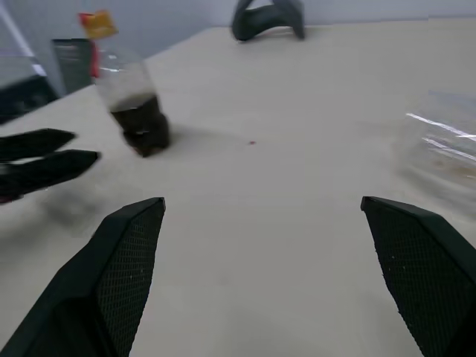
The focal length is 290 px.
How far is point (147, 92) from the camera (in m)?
0.338
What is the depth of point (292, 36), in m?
0.636
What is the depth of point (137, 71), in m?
0.325
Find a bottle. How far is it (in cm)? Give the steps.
Location: (123, 82)
Edges: (104, 103), (152, 83)
Size in pixels = √((152 − 104)² + (103 − 83)²) = 52 px
Actual size ≈ 5.8 cm
Distance = focal length × actual size / size in pixels = 290 × 5.8 / 52 = 32.3 cm
